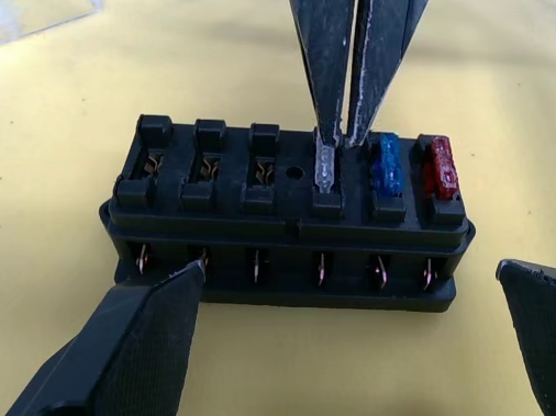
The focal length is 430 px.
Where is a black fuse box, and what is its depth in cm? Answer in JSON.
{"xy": [217, 191], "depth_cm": 11.3}
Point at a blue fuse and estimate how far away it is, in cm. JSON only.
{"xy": [388, 176], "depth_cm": 11.2}
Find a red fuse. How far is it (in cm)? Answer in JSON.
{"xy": [441, 181], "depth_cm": 11.2}
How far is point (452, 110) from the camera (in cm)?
18.0
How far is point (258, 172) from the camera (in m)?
0.123
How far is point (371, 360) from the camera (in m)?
0.117
